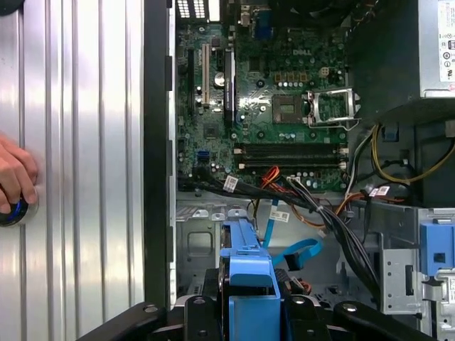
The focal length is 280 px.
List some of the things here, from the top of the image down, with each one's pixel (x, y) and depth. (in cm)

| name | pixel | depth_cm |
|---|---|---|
| metal power supply | [402, 55] | 29.3 |
| green computer motherboard | [275, 69] | 40.6 |
| yellow cable | [375, 134] | 38.8 |
| black cable bundle | [356, 255] | 30.3 |

